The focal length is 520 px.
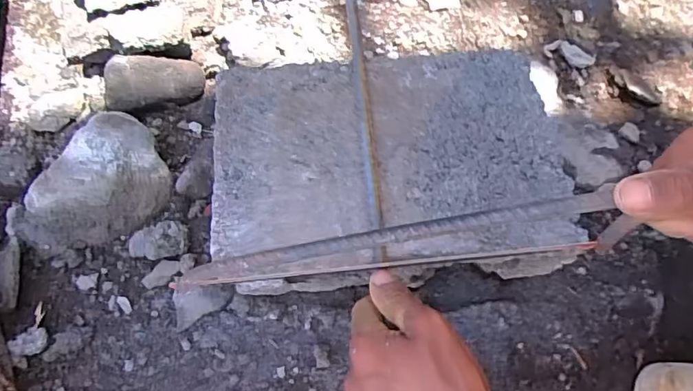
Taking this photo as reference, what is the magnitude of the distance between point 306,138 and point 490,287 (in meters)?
0.228

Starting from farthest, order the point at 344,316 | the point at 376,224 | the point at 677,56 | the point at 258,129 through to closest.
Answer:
the point at 677,56 → the point at 344,316 → the point at 258,129 → the point at 376,224

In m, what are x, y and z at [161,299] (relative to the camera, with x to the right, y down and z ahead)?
(-0.177, 0.100, 0.502)

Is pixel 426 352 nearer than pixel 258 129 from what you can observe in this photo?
Yes

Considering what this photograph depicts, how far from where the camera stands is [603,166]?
546 mm

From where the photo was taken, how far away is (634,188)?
0.277 m

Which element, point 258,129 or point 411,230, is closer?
point 411,230

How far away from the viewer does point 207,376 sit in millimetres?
474

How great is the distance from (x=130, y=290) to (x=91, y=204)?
9.1cm

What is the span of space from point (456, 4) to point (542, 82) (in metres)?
0.138

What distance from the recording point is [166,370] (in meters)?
0.479

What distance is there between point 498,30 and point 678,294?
33.8cm

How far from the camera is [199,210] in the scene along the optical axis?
0.533 meters

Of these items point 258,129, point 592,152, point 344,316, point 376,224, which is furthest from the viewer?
point 592,152

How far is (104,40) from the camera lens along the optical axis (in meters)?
0.564

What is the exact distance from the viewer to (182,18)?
23.64 inches

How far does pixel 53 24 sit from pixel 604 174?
0.682 m

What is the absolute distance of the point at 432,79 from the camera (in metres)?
0.438

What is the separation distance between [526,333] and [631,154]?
23.9 centimetres

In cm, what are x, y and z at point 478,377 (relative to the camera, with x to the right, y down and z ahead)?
(7.4, 10.3, 29.6)

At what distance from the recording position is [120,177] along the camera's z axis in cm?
50.6

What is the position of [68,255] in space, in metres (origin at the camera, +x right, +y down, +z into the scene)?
(-0.276, 0.059, 0.520)

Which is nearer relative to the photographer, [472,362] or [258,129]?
[472,362]
